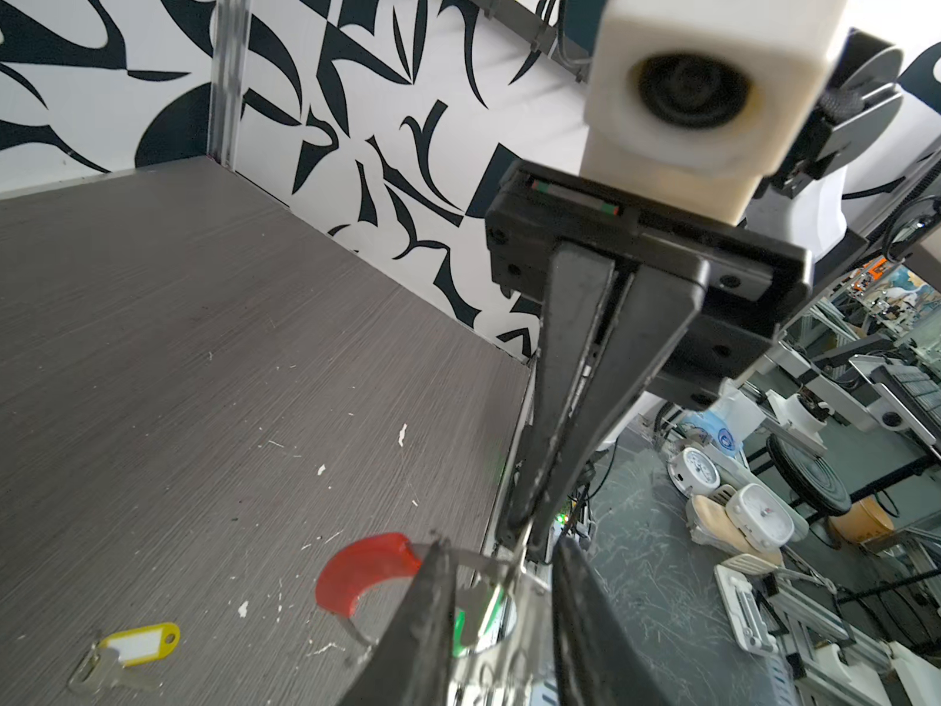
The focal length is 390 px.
[request] Of the two ends of the x-interval covering the yellow key tag at 147,643 and the red curved plastic segment at 379,557, which, right or left, is set by the red curved plastic segment at 379,557?
(1) right
(2) left
[reply] 1
[request] From the camera's angle, does the red curved plastic segment at 379,557 head right if it's pushed at the yellow key tag at 147,643?
(1) no
(2) yes
[reply] 1
[request] Using a depth slice that isolates whichever of the red curved plastic segment at 379,557 and the yellow key tag at 147,643 is nearer, would the slice contain the yellow key tag at 147,643?
(1) yes
(2) no
[reply] 2
